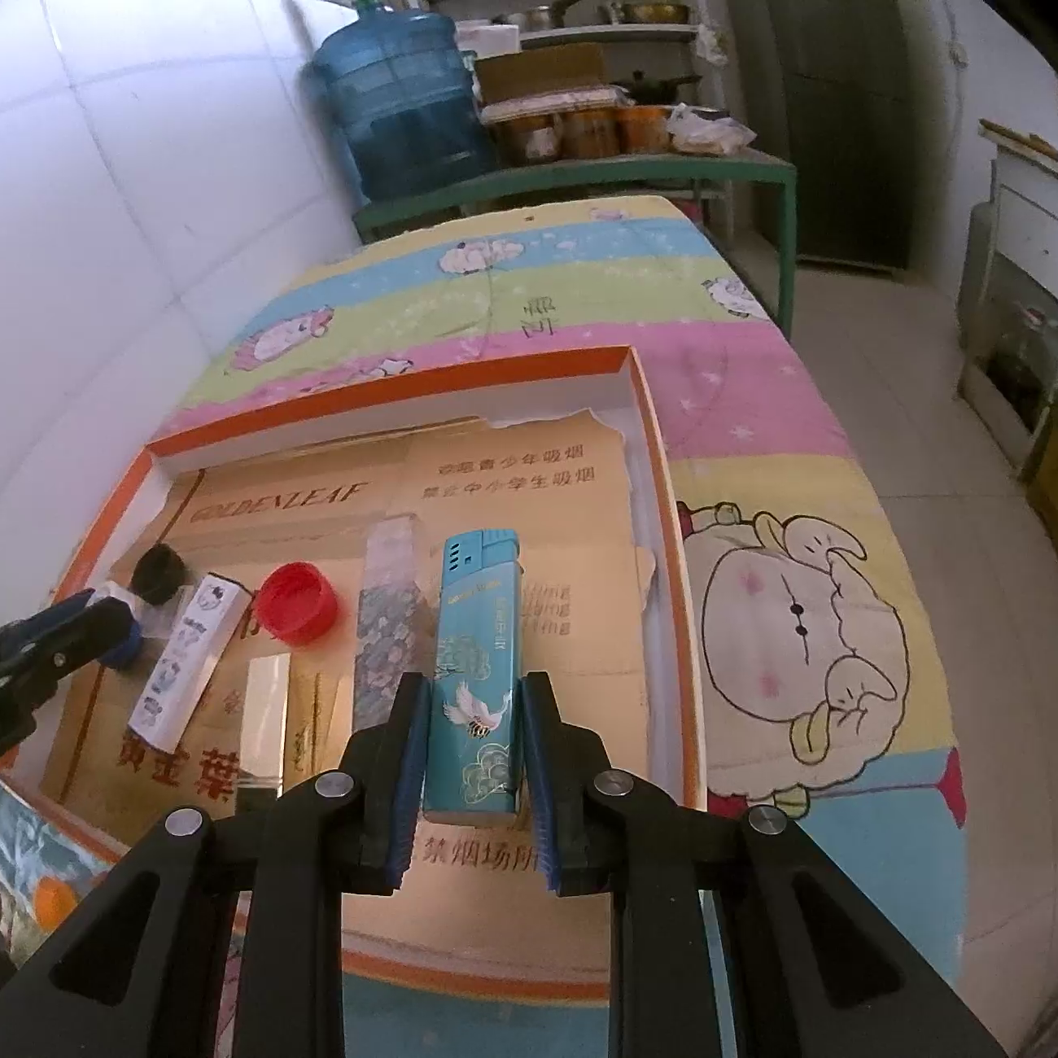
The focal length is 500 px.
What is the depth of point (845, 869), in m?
0.090
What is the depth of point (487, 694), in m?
0.116
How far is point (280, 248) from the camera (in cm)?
56.9
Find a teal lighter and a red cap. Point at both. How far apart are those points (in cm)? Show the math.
Teal lighter: pixel (471, 780), depth ≈ 10.6 cm
Red cap: pixel (295, 604), depth ≈ 18.3 cm
Difference in the image plane ≈ 7.6 cm
Depth difference = 18.3 − 10.6 = 7.7 cm
Straight-line distance = √(difference in the image plane² + depth difference²) = √(7.6² + 7.7²) = 10.8 cm
